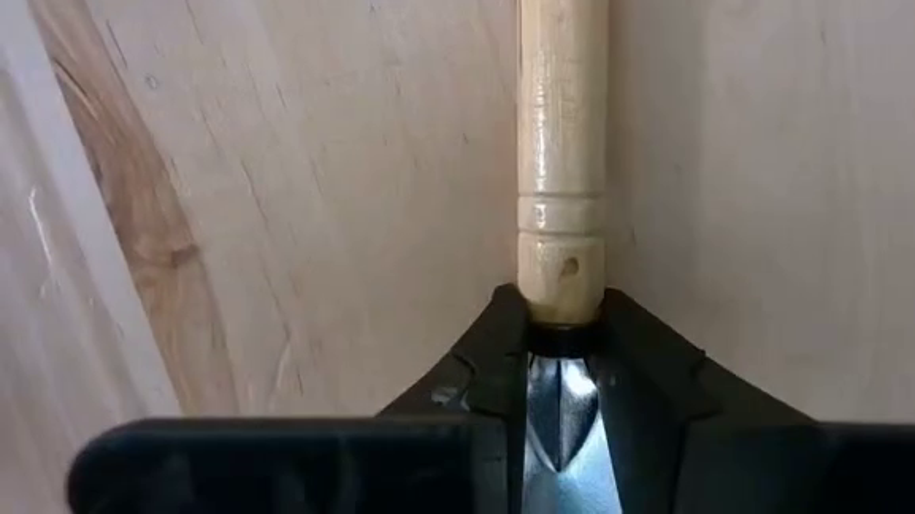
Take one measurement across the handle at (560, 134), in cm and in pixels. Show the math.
Physical size ≈ 1.5 cm
Edges: (517, 134), (604, 134)
Size in the image = 604 − 517 = 87 px
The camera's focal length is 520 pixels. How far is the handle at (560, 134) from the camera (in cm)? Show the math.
Depth = focal length × physical size ÷ size in the image = 520 × 1.5 ÷ 87 = 9.0 cm
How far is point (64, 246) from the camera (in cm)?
9.8
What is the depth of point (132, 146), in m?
0.10
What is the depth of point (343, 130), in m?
0.10
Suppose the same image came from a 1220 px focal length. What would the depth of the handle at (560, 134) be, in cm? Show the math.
Depth = focal length × physical size ÷ size in the image = 1220 × 1.5 ÷ 87 = 21.0 cm
